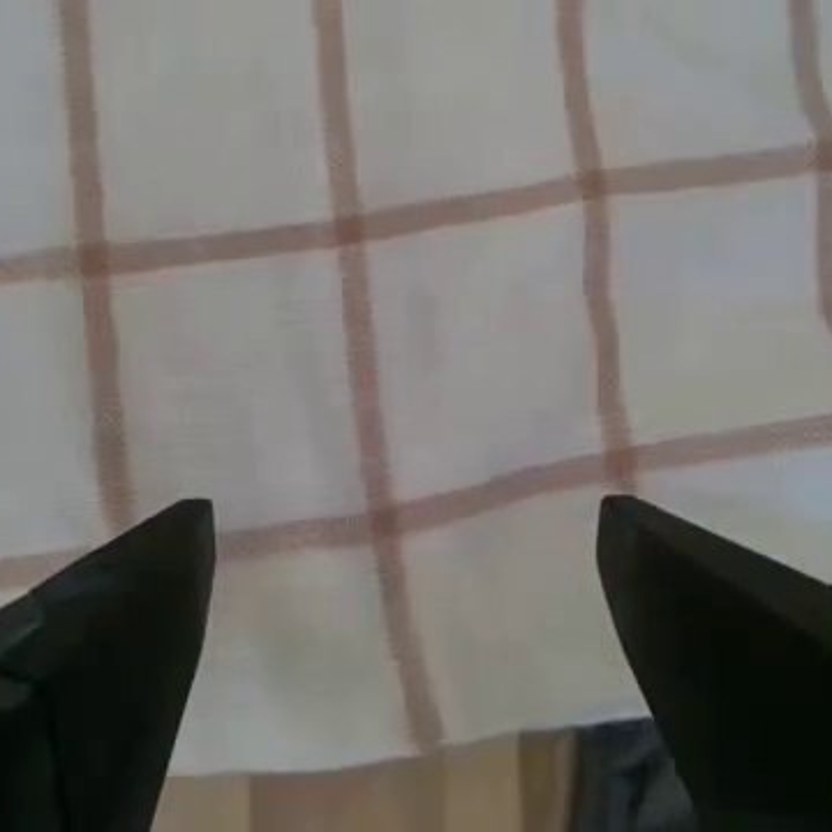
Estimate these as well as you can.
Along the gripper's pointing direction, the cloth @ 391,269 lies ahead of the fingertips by 78 mm.
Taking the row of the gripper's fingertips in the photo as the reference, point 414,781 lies below it.
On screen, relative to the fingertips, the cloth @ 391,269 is higher.
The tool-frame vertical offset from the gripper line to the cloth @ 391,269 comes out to 27 mm up.
